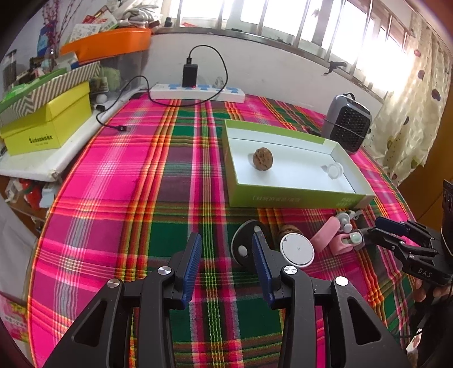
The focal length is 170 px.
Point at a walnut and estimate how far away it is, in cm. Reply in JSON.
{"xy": [262, 158], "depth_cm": 22.4}
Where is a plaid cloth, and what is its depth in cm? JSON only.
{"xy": [141, 198], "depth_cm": 17.7}
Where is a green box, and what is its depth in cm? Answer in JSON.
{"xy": [294, 195], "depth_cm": 18.1}
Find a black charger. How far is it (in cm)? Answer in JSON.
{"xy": [189, 75], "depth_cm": 36.9}
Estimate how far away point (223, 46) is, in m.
0.428
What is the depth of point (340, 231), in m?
0.172
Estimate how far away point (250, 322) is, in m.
0.114
